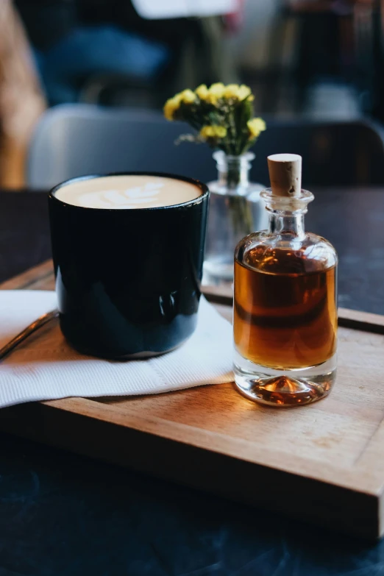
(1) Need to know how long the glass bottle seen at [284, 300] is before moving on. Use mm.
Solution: Around 126 millimetres
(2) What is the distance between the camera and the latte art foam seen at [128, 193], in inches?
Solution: Around 21.8 inches
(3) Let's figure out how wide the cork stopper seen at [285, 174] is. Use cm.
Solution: Around 1.6 centimetres
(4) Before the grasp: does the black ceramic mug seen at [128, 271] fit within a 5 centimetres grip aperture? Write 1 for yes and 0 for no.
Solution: 0
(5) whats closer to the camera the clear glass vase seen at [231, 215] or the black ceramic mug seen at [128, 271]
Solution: The black ceramic mug
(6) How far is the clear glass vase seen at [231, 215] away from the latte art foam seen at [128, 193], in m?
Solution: Around 0.146 metres
